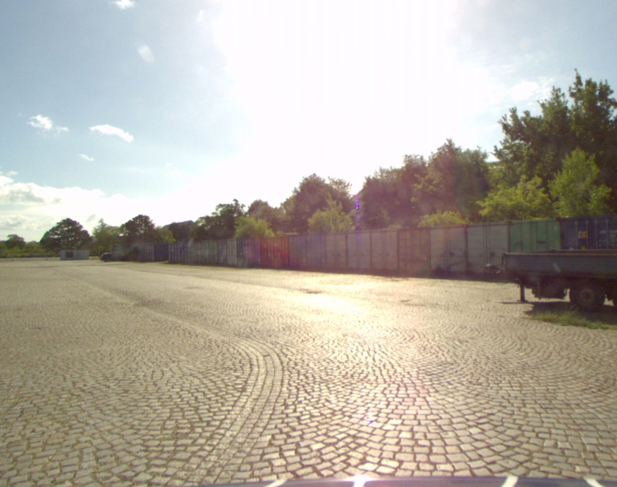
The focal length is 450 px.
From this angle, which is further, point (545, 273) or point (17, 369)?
point (545, 273)

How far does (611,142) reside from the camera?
1247 inches

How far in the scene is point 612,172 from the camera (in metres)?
32.1

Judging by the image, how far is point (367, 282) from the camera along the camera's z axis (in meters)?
21.2

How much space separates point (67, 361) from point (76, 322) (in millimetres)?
4728

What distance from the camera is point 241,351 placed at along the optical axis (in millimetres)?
7934

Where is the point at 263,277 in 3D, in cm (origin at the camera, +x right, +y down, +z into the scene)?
(-239, 202, 2673)

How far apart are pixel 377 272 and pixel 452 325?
1723 cm

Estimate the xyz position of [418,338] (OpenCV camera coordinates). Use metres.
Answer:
(2.07, 1.75, 8.07)

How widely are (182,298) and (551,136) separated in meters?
31.3

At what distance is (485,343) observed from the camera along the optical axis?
7318 mm

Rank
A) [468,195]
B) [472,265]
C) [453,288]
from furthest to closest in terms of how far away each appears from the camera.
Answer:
[468,195] → [472,265] → [453,288]

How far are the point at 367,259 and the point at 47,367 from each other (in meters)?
22.5

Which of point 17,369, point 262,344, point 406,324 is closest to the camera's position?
point 17,369

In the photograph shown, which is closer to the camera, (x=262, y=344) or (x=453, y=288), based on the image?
(x=262, y=344)

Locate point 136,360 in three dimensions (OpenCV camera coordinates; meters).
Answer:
(-2.61, 1.84, 7.38)

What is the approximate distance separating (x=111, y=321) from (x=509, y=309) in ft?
33.5

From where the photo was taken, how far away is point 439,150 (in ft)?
157

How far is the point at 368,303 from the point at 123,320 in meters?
7.04

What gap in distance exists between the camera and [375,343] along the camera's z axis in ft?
25.8

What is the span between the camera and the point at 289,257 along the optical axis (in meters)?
36.4

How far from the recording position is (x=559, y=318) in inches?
388

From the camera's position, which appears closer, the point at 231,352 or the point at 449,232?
the point at 231,352
